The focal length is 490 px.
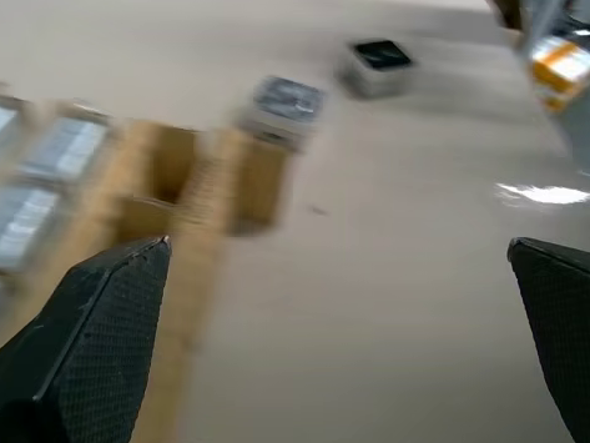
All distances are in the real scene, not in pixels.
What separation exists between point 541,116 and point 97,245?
0.32m

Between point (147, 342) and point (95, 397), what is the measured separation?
23 millimetres

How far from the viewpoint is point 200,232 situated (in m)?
0.20

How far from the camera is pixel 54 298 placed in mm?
69

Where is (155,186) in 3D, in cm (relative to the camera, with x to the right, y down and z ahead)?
(-7.1, -1.8, 25.0)

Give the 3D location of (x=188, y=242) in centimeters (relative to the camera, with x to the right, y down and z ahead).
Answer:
(-4.2, 0.8, 19.6)

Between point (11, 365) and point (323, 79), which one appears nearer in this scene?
point (11, 365)

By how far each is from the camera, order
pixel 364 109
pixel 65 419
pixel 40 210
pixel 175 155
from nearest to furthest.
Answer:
1. pixel 65 419
2. pixel 40 210
3. pixel 175 155
4. pixel 364 109

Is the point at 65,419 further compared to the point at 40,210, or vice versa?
the point at 40,210

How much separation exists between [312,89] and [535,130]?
0.17m

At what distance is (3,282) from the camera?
0.17 metres

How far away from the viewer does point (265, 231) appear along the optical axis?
0.25 metres

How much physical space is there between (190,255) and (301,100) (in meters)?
0.14

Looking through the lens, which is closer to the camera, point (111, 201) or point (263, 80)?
point (111, 201)

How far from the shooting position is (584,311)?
77 millimetres

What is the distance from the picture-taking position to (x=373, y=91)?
0.35m

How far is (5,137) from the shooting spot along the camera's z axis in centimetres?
22.2

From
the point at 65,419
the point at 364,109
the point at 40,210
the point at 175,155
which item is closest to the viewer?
the point at 65,419

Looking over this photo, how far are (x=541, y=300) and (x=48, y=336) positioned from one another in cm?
8.2

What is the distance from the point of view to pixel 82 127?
222mm

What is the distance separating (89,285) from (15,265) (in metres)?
0.12

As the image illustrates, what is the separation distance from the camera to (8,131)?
0.22 meters

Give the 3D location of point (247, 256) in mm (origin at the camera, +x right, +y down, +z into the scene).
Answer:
(-23, 17, 240)
